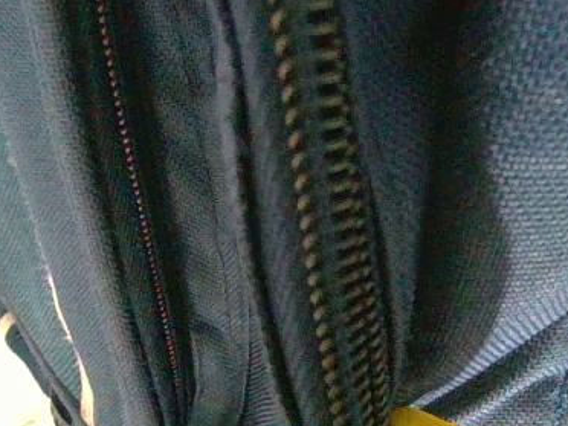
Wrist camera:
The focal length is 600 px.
<question>Does the spot at [544, 232] appear closer to the camera than the spot at [14, 393] in this picture? Write 1 for yes and 0 for no.</question>
<answer>1</answer>
<question>Does the spot at [329, 417] appear closer to the camera than the spot at [431, 367] in this picture? Write 1 for yes and 0 for no.</question>
<answer>1</answer>
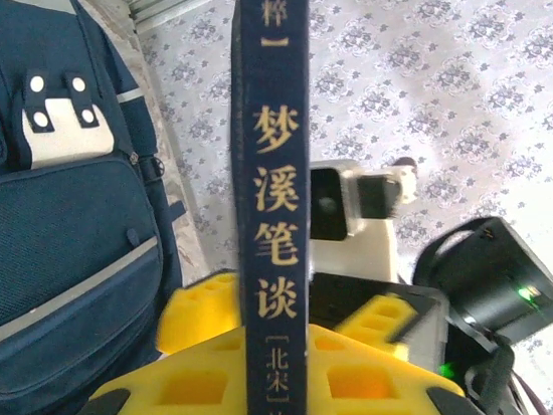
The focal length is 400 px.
<question>Does the spot at [514, 9] appear closer to the camera than the spot at [58, 337] in this picture? Write 1 for yes and 0 for no.</question>
<answer>0</answer>
<question>Does the spot at [124, 15] appear closer to the camera than the spot at [37, 200] in this picture? Write 1 for yes and 0 for no.</question>
<answer>0</answer>
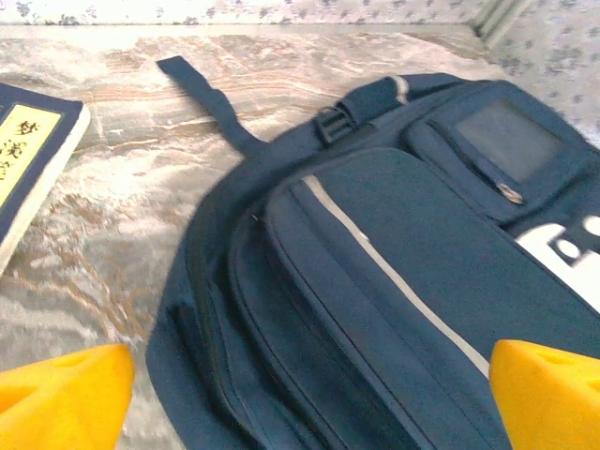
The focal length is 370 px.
<question>Does the spot at [295, 277] appear closer to the camera than the spot at [477, 180] in this picture? Write 1 for yes and 0 for no.</question>
<answer>1</answer>
<question>Does the spot at [540, 302] appear closer to the camera than the spot at [361, 90] in this picture? Write 1 for yes and 0 for no.</question>
<answer>1</answer>
